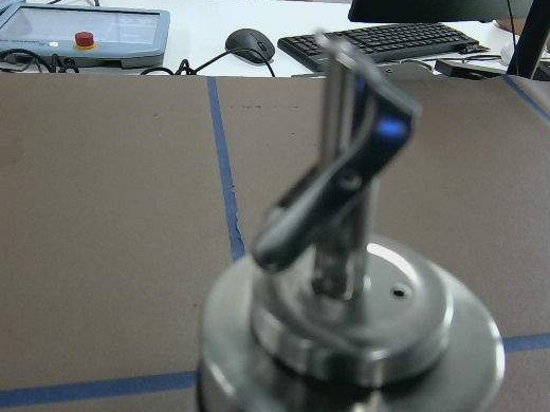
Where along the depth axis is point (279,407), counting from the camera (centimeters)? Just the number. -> 14.8
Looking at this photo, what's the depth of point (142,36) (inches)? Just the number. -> 33.8
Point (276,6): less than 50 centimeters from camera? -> no
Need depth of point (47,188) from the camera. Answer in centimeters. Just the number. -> 39.0
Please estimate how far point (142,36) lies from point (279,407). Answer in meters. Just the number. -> 0.832
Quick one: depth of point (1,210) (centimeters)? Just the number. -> 36.4
